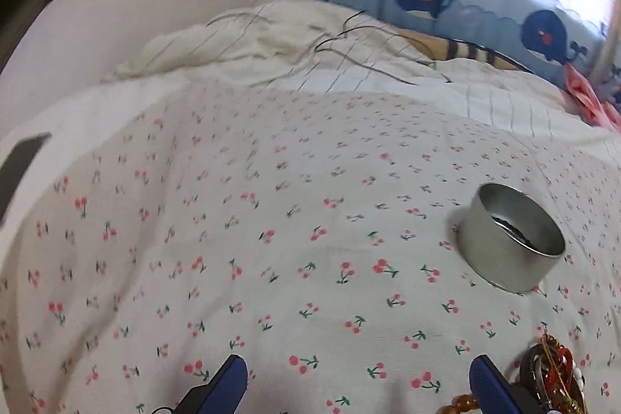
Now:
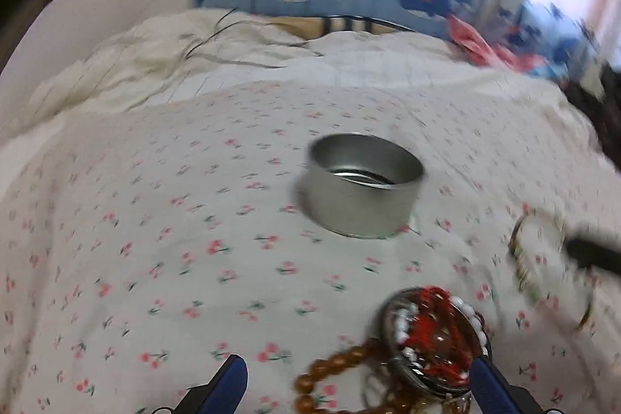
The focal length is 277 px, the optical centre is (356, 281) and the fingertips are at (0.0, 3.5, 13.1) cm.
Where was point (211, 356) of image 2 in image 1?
[368, 373]
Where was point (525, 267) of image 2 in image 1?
[617, 344]
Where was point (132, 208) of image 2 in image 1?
[276, 195]
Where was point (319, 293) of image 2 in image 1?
[473, 335]
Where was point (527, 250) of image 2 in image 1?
out of view
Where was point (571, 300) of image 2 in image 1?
out of view
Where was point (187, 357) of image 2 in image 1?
[342, 370]
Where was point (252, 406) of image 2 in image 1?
out of view
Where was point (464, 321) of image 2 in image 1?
[573, 381]
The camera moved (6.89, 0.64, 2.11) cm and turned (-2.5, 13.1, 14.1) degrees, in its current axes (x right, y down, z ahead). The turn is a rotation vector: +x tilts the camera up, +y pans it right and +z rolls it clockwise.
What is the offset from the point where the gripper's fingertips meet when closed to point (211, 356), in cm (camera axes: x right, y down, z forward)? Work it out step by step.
Match in image 1: (368, 373)
Lens distortion: too large to triangulate
Depth by eye ≈ 14.6 cm
Right of the camera ≈ -8.7 cm
Down from the camera ≈ 4.5 cm
From the fingertips = (right, down, depth) - fingertips = (-8.7, 4.5, 14.6) - (0.0, 3.5, 13.1) = (-8.7, 1.0, 1.5) cm
Between the fingers? no
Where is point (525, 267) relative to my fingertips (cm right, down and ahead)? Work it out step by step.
Match in image 1: (617, 344)
Lens distortion: too large to triangulate
Depth by eye ≈ 20.8 cm
Right of the camera ≈ 14.7 cm
Down from the camera ≈ -1.2 cm
From the fingertips = (right, down, depth) - fingertips = (14.7, -1.2, 20.8) - (0.0, 3.5, 13.1) = (14.7, -4.7, 7.7) cm
Between the fingers? no
